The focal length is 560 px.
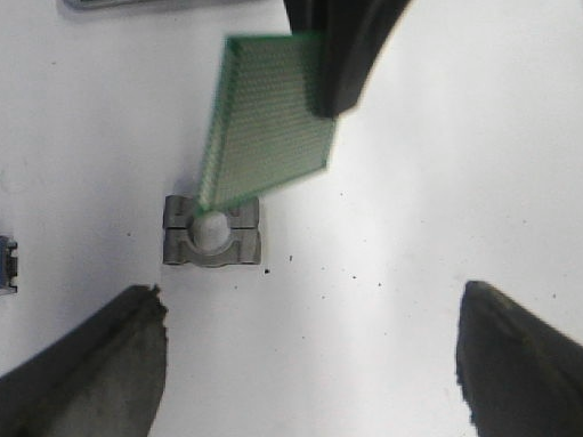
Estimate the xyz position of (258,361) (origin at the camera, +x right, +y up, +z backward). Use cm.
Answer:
(-1.7, -7.5, -30.0)

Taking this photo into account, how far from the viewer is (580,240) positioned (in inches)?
11.85

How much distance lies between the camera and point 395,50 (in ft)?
1.107

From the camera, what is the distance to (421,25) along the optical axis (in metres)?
0.341

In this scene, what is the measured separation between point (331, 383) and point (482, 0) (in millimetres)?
246

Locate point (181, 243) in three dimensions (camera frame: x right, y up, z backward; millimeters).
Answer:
(-60, -14, -308)

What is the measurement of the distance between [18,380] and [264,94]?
10.8cm

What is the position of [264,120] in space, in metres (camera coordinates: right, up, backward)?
(-0.008, 0.030, -0.172)

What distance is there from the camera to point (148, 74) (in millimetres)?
347

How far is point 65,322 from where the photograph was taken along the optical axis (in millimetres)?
313

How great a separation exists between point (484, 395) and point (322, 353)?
19.7cm

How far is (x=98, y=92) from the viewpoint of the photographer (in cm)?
34.7

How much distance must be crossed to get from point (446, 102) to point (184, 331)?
0.199m

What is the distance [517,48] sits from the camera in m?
0.331

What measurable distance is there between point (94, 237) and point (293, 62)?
0.197 m

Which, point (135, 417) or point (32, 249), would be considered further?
point (32, 249)

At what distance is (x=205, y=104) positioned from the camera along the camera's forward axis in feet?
1.114

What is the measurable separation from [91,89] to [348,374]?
0.228 m

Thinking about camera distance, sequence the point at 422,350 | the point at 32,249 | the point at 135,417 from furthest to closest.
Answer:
the point at 32,249 > the point at 422,350 > the point at 135,417

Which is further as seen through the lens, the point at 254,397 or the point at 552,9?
the point at 552,9

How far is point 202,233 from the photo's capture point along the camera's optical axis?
0.318m

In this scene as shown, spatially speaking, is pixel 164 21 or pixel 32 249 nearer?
pixel 32 249

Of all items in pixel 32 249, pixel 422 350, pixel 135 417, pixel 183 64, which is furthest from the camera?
pixel 183 64
